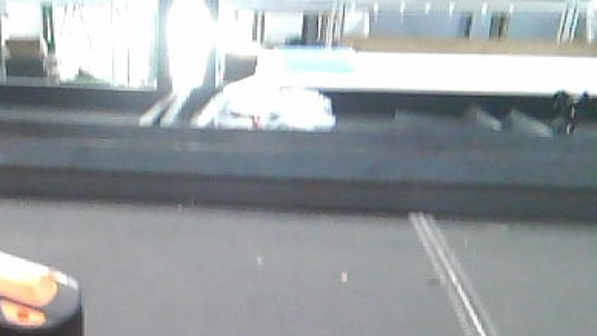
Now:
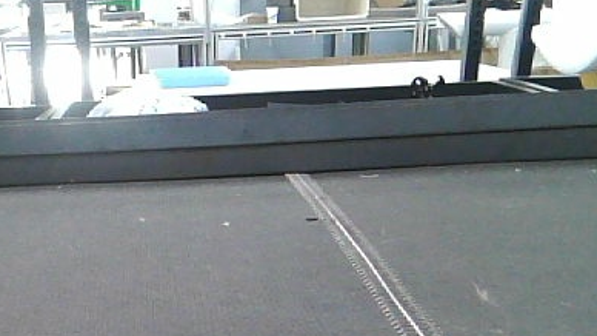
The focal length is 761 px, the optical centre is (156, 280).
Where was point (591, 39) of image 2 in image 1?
out of view
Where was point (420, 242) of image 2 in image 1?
[545, 326]
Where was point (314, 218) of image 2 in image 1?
[436, 280]
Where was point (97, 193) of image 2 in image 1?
[216, 219]
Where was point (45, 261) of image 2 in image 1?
[164, 302]
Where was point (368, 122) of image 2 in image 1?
[503, 171]
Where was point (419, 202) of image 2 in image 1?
[548, 271]
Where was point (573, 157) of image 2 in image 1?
out of view
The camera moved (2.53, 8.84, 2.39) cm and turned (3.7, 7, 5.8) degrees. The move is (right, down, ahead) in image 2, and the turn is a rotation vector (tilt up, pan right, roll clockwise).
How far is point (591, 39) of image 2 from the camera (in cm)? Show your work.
In image 1: out of view, so can't triangulate
Estimated depth ≈ 135.1 cm
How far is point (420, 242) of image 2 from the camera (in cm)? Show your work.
In image 1: (545, 326)
Lens distortion: small
Without the rotation = (545, 326) rotated by (-3.7, -7, -5.8) degrees = (440, 339)
Disparity in y = 339 - 242 = 97 px
Pixels from centre = 339 - 280 = 59 px
Depth = (focal length × move down - pixels from centre × move ahead) / disparity = (761 × 8.84 - 59 × 2.39) / 97 = (6727.24 - 141.01) / 97 = 6586.23 / 97 = 67.9 cm
